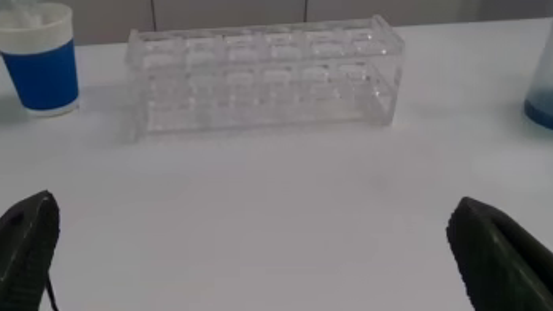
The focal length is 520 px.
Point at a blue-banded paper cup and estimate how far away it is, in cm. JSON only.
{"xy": [35, 48], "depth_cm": 46.6}
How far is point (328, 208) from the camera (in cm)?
38.3
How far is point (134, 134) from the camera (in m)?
0.477
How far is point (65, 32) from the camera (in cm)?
47.5
